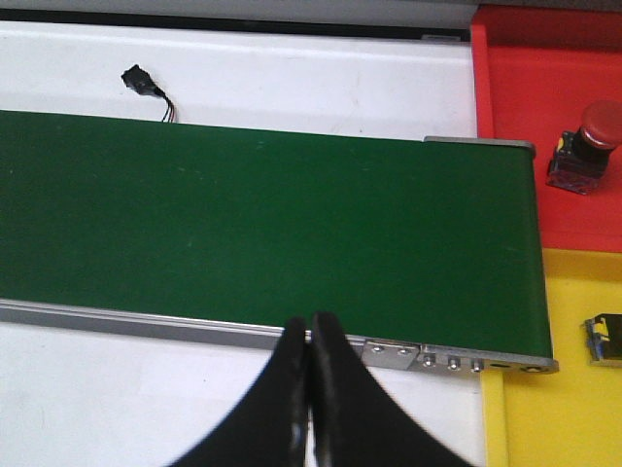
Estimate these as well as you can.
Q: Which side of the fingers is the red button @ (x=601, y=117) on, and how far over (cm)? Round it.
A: Right 20 centimeters
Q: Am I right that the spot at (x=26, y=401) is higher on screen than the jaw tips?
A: No
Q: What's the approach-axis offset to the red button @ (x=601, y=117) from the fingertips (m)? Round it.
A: About 0.25 meters
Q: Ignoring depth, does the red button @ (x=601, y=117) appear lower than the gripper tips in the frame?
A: No
